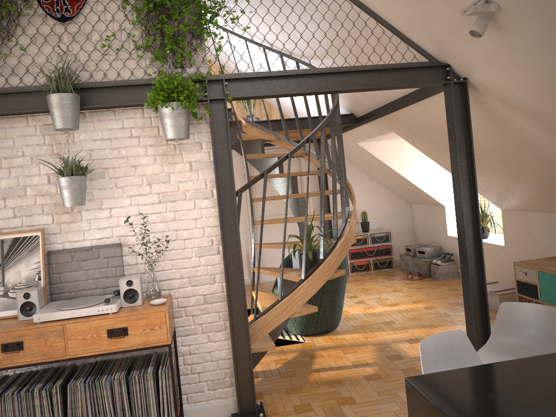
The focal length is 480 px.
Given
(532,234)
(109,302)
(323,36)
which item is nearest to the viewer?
(109,302)

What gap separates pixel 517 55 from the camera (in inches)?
125

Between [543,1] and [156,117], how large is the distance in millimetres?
2568

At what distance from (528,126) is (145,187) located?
3075mm

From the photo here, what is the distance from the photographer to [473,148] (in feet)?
12.5

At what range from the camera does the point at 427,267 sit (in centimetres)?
750

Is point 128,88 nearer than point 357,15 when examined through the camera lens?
Yes

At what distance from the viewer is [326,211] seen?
8.50 m

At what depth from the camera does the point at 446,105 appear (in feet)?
12.8

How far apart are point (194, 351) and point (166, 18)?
2.45m

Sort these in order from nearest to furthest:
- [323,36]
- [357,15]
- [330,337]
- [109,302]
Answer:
[109,302]
[357,15]
[323,36]
[330,337]

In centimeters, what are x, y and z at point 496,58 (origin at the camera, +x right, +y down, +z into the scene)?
(152, -90, 336)

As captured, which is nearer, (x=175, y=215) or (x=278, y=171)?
(x=175, y=215)

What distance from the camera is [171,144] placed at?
355cm

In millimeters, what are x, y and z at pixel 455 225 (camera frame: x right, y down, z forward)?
(2643, 552, 7173)

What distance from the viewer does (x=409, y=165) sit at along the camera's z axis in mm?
7500

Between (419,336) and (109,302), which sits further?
(419,336)

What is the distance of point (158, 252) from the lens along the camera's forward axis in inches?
133

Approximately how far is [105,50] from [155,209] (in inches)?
47.6

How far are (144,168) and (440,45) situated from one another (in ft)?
7.85

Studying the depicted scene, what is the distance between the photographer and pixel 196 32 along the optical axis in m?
3.52

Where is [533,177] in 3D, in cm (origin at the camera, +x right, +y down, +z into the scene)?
(251, -10, 472)

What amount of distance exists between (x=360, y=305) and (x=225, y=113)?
12.2 ft
